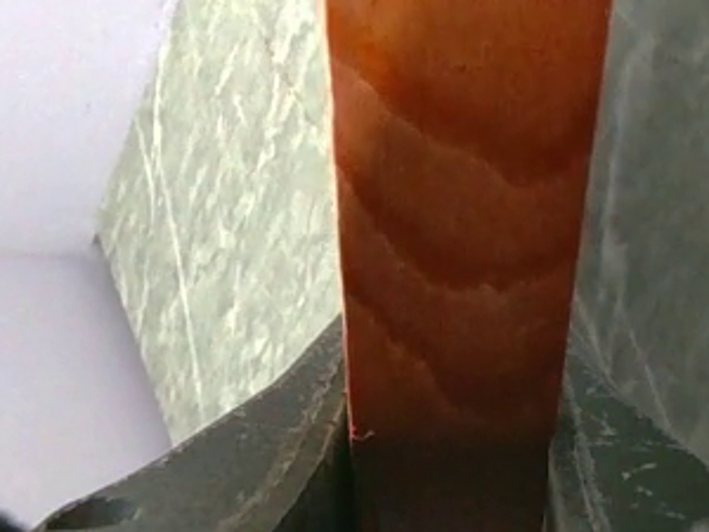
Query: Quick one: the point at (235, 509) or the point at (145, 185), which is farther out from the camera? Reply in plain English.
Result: The point at (145, 185), I'd say.
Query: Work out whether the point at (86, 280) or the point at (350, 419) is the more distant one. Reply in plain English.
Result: It would be the point at (86, 280).
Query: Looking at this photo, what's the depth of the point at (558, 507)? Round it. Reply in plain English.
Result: About 3 inches from the camera.
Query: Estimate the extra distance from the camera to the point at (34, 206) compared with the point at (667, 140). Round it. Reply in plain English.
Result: It's 19 inches farther away.
